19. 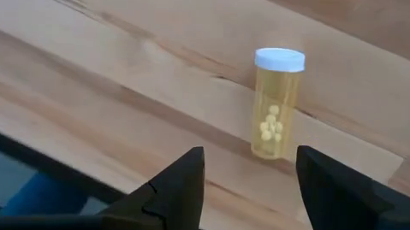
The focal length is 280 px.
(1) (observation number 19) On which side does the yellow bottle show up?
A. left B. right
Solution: B. right
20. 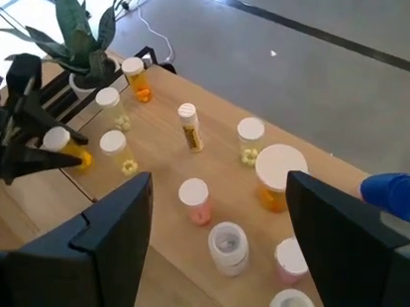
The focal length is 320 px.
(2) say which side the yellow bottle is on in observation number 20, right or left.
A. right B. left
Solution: B. left
